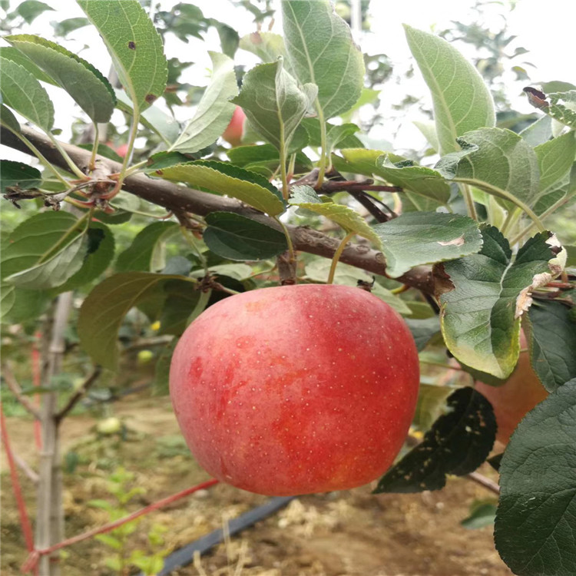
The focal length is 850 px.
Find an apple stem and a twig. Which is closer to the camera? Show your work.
Apple stem: pixel (338, 256), depth ≈ 33.0 cm
Twig: pixel (78, 394), depth ≈ 65.2 cm
Comparison: 33.0 < 65.2
Closer to the camera: apple stem
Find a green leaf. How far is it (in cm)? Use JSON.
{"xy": [492, 300], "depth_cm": 27.5}
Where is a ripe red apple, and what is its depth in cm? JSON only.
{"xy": [296, 388], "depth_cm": 29.9}
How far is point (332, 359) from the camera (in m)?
0.303
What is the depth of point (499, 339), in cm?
26.3
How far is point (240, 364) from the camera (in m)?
0.304
